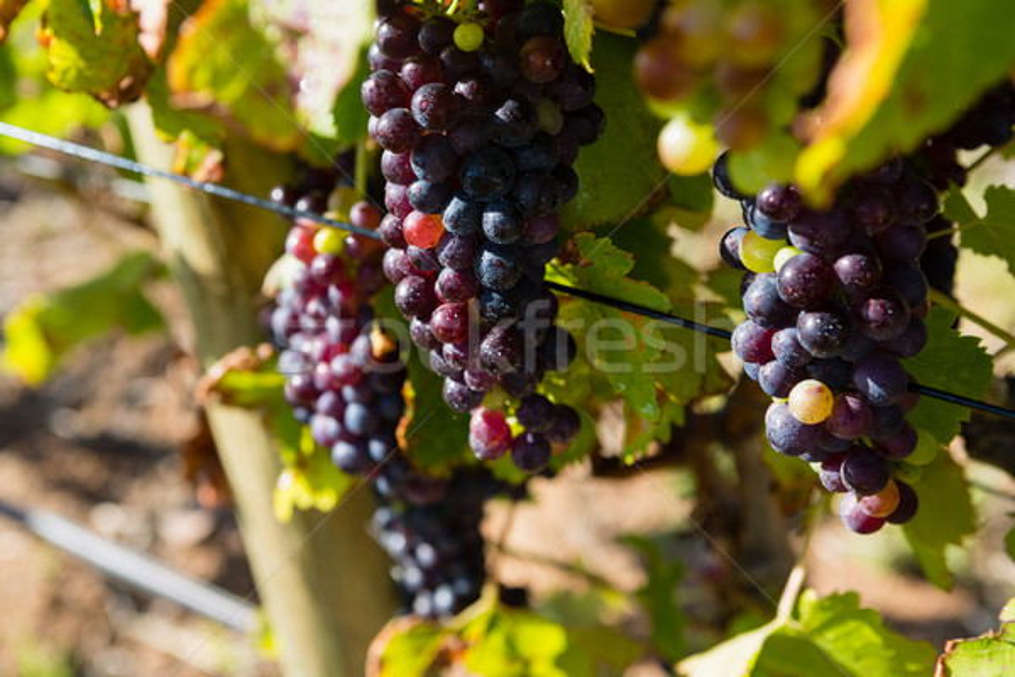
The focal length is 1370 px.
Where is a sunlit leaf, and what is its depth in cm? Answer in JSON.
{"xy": [939, 517], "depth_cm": 50.1}
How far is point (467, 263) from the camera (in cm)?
41.4
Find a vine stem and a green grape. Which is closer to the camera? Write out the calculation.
Vine stem: at (801, 562), depth ~ 51.6 cm
Green grape: at (687, 146), depth ~ 33.8 cm
Comparison: 33.8 < 51.6
Closer: green grape
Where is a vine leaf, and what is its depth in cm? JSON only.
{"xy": [618, 148], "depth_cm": 45.6}
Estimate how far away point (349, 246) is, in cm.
50.2
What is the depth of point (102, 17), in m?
0.479
